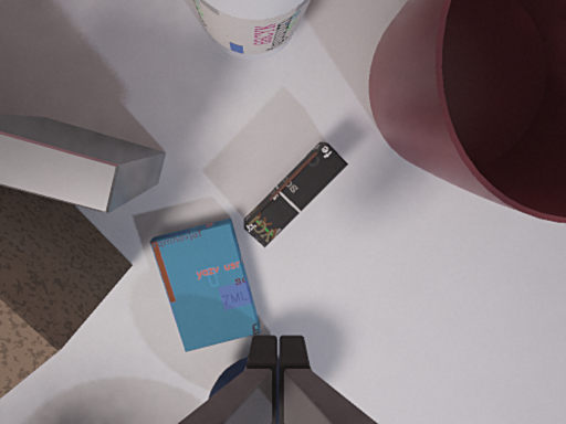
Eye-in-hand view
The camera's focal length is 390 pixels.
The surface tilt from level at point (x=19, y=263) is 90°.
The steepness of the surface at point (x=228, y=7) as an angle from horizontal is 89°.
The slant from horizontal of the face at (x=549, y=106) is 83°.
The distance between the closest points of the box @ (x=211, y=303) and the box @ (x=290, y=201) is 0.6 centimeters.
